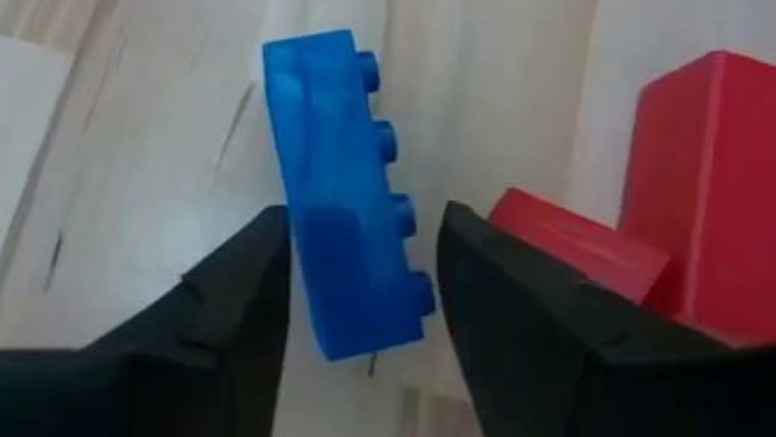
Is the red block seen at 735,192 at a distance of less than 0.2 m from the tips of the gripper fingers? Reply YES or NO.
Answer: YES
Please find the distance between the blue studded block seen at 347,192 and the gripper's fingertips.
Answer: 0.9 cm
